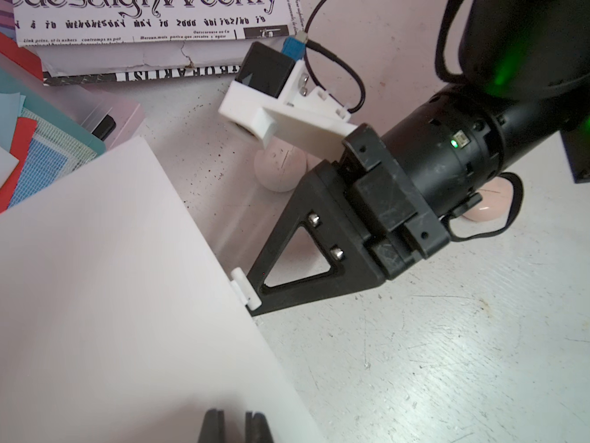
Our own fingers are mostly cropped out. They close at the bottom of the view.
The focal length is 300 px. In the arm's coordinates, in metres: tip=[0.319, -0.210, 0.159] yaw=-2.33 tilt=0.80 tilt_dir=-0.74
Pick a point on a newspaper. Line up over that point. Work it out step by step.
Newspaper: pixel (48, 21)
Spot straight below the gripper: (252, 426)
Offset right in the picture ~ -0.168 m
Offset up in the picture ~ 0.272 m
Picture right, in the arm's axes = (cos(yaw), sin(yaw)) = (cos(-2.33), sin(-2.33)) = (-0.688, -0.725)
Picture up, in the arm's axes = (-sin(yaw), cos(yaw)) = (0.725, -0.688)
Move = offset right * picture right + offset up * picture up = -0.168 * (-0.688, -0.725) + 0.272 * (0.725, -0.688) = (0.313, -0.065) m
Target = tip + move = (0.319, -0.210) + (0.313, -0.065) = (0.632, -0.275) m
Distance to move = sqrt(0.313**2 + (-0.065)**2) = 0.320 m
Lined up before the move (within 0.02 m)? 0.320 >= 0.02, so no
